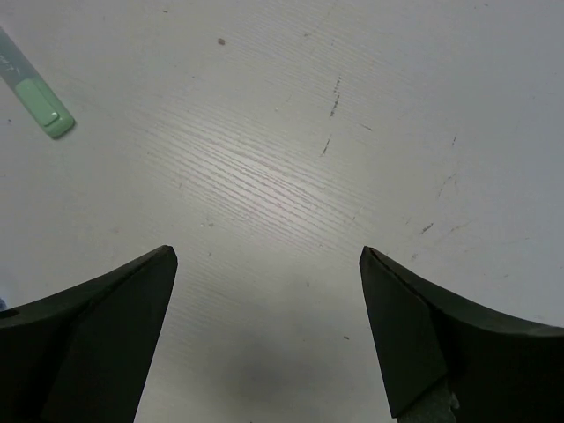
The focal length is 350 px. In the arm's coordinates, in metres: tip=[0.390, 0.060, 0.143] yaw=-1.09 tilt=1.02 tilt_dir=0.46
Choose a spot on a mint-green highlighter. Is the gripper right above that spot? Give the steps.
Mint-green highlighter: pixel (20, 75)
Going straight down, the gripper lands at: (269, 259)
Error right in the image ~ -0.203 m
Error up in the image ~ 0.145 m
Image right, in the arm's axes = (cos(yaw), sin(yaw)) = (cos(-1.09), sin(-1.09)) = (0.462, -0.887)
Image up, in the arm's axes = (-sin(yaw), cos(yaw)) = (0.887, 0.462)
Move = error right * image right + error up * image up = -0.203 * (0.462, -0.887) + 0.145 * (0.887, 0.462) = (0.035, 0.247) m
New position = tip + move = (0.390, 0.060) + (0.035, 0.247) = (0.425, 0.307) m
Length of the move = sqrt(0.035**2 + 0.247**2) = 0.249 m
Lined up (within 0.02 m)? 0.249 >= 0.02, so no
